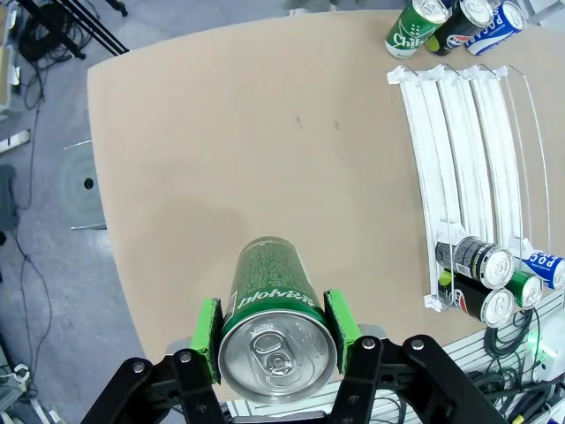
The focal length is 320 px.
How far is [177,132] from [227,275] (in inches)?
8.62

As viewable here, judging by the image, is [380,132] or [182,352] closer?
[182,352]

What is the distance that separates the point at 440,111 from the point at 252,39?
0.313 m

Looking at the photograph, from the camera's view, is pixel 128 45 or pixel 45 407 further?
pixel 45 407

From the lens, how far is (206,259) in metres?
0.453

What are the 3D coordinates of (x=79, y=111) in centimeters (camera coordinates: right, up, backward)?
(-96.2, 49.7, -124.7)

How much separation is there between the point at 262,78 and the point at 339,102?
0.117m

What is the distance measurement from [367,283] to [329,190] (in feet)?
0.512

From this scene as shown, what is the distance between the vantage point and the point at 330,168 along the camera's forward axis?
453mm

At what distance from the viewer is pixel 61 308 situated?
1328 millimetres

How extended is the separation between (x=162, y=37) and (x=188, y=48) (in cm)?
107.0

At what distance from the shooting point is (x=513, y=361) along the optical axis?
27.13 inches

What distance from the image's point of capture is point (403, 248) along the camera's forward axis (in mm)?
472

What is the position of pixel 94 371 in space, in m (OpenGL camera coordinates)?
(-1.011, -0.833, -1.369)

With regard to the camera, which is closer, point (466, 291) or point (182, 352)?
point (182, 352)

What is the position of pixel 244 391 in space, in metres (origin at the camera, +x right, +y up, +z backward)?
(-0.016, -0.076, -0.125)

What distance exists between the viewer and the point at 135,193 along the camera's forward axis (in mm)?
438

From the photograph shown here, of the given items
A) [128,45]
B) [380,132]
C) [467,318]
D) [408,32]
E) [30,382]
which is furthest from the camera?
[30,382]

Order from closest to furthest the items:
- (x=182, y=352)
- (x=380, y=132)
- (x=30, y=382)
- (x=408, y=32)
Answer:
1. (x=182, y=352)
2. (x=408, y=32)
3. (x=380, y=132)
4. (x=30, y=382)

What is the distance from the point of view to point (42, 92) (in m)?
1.220

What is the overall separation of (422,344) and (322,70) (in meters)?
0.428

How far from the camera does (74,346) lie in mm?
1350

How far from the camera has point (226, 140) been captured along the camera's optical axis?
0.439 meters
